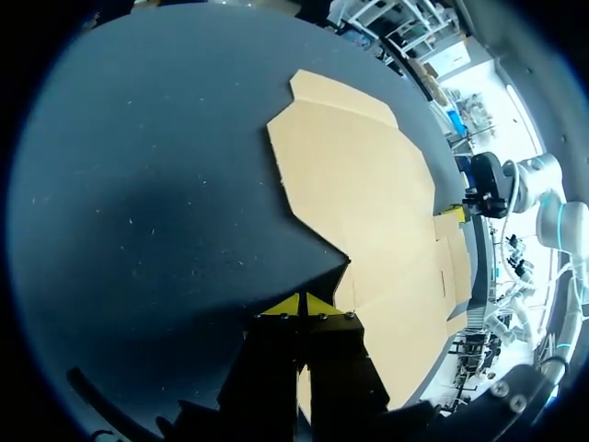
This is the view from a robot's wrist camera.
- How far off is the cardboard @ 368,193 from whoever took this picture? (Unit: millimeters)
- 163 mm.
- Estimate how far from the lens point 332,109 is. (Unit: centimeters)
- 16.5 cm.
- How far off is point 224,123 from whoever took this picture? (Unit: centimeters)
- 10.6 cm.
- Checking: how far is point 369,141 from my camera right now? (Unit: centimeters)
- 18.5 cm.
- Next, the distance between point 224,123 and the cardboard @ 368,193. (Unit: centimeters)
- 12.9 cm.
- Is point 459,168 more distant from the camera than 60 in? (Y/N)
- Y.
